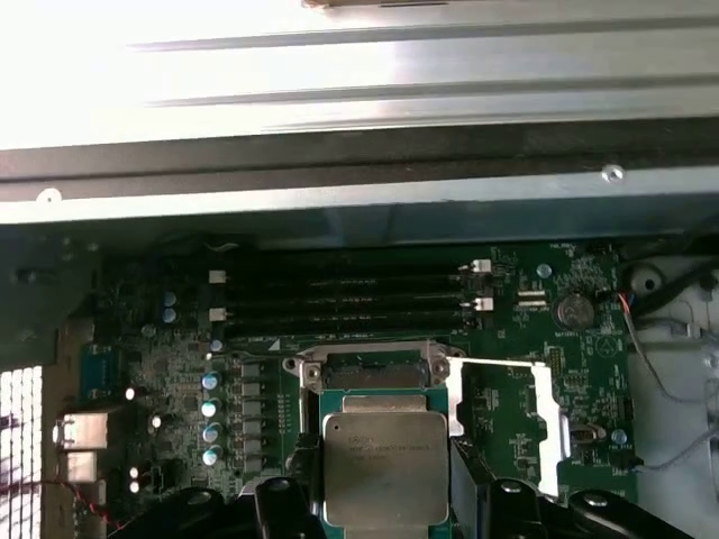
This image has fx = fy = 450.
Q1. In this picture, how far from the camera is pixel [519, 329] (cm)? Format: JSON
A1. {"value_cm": 25.1}

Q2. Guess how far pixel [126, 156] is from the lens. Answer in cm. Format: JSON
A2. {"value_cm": 10.8}

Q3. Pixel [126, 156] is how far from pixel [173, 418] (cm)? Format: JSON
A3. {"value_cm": 18.7}

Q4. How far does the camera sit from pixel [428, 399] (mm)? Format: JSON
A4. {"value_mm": 154}

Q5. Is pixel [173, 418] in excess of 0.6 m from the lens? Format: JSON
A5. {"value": false}

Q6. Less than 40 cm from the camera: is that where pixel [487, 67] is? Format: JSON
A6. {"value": true}

